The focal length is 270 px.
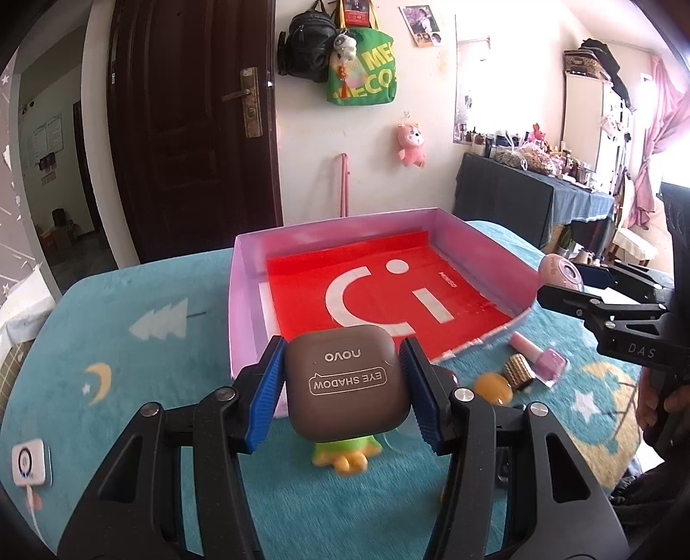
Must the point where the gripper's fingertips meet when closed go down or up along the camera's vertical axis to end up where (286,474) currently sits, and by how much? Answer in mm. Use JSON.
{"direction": "down", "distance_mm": 108}

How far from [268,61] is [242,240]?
0.751 meters

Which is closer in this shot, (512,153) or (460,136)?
(512,153)

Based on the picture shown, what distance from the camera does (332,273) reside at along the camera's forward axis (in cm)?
35.6

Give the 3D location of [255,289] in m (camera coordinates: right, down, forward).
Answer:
(-0.113, 0.018, 0.331)

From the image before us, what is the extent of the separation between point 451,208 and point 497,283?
4.655ft

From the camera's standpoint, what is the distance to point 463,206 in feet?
4.775

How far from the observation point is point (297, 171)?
1.190m

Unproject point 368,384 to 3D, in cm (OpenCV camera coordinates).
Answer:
(1.0, 4.0, 9.2)

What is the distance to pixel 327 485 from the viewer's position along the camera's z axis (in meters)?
0.142

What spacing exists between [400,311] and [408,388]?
0.206 meters

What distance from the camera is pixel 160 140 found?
76.1cm

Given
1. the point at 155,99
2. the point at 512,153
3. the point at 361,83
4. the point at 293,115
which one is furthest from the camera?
the point at 512,153

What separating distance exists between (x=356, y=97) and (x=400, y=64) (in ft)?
1.257

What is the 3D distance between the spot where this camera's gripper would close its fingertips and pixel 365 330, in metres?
0.027

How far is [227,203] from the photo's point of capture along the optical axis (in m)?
0.928

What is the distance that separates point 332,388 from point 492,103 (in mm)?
1874

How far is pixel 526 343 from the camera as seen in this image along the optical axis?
0.223 metres

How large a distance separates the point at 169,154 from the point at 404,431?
3.689ft

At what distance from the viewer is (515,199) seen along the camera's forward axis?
3.516 feet

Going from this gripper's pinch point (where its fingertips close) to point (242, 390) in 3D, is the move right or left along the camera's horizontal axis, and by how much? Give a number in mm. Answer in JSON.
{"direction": "left", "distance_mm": 32}

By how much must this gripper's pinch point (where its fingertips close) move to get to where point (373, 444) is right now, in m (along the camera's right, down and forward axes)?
(0.021, 0.078, 0.020)

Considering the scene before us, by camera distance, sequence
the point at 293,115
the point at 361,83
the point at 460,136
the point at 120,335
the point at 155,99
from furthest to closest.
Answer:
1. the point at 460,136
2. the point at 293,115
3. the point at 361,83
4. the point at 155,99
5. the point at 120,335

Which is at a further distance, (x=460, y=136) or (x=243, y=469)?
(x=460, y=136)

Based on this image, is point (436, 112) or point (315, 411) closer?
point (315, 411)

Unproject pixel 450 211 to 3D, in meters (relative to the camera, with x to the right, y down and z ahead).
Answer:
(0.686, -0.405, 1.567)

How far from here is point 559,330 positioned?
0.248m
